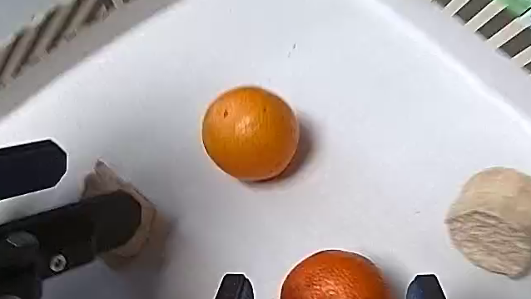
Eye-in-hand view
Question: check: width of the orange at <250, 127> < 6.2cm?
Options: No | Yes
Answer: Yes

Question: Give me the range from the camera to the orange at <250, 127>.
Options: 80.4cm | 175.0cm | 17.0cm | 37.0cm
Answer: 17.0cm

